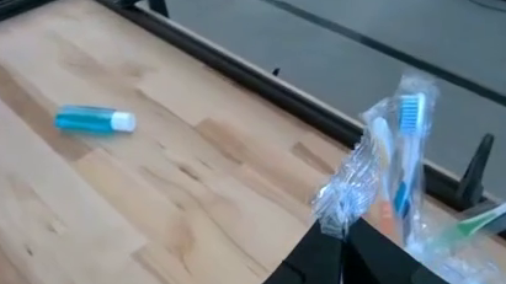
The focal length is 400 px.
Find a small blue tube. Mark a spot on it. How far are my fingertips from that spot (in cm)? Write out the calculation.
Where the fingertips would meet: pixel (340, 230), depth ~ 10.9 cm
Small blue tube: pixel (95, 121), depth ~ 47.4 cm
Ahead = object depth - fingertip depth = 47.4 - 10.9 = 36.5 cm
Right of the fingertips ~ -25.6 cm
Down from the fingertips ~ -6.7 cm
Distance = sqrt(ahead**2 + right**2 + down**2) = sqrt(36.5**2 + (-25.6)**2 + (-6.7)**2) = 45.1 cm
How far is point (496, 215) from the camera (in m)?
0.269
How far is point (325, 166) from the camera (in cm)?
45.4
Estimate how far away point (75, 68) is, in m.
0.571
